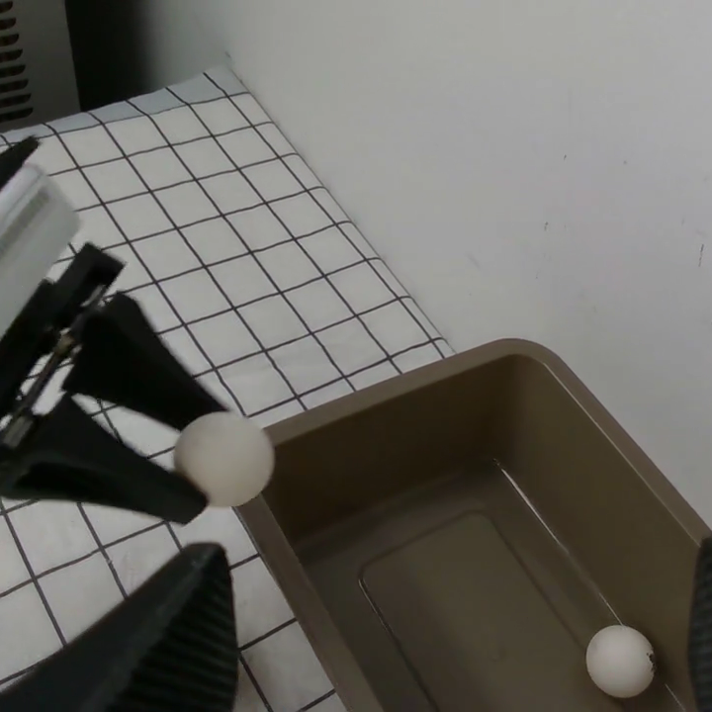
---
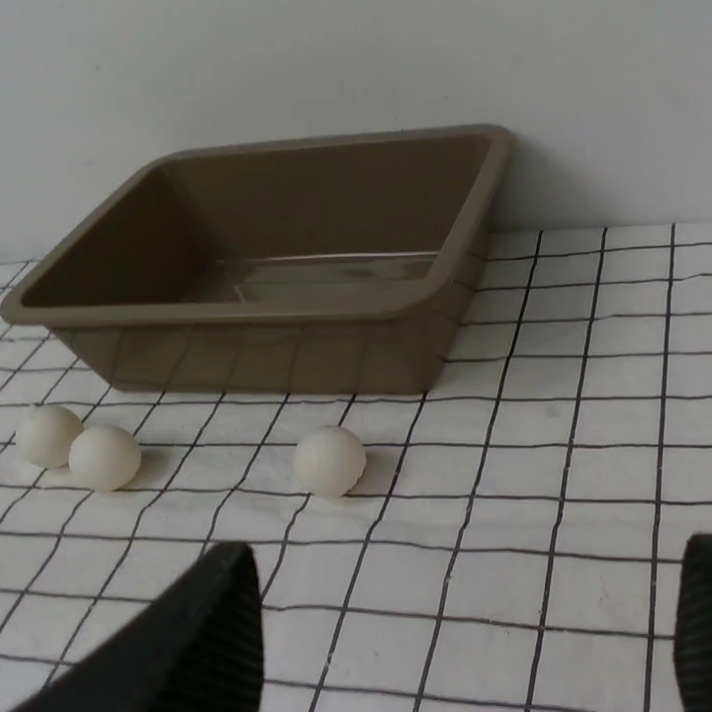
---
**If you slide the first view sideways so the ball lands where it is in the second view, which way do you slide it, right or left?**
right

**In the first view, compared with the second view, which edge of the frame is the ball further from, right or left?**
right

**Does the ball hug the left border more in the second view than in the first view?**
no

